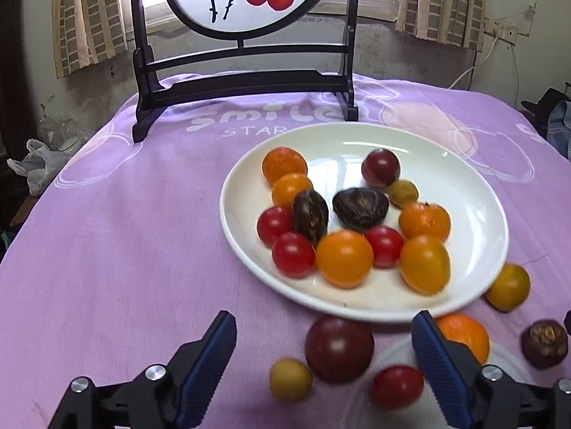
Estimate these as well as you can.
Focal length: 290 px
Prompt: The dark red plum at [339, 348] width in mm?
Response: around 38mm

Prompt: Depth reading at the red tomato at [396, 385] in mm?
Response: around 141mm

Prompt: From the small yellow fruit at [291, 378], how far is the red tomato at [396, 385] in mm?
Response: around 58mm

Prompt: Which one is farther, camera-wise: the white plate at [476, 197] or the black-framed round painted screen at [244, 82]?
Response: the black-framed round painted screen

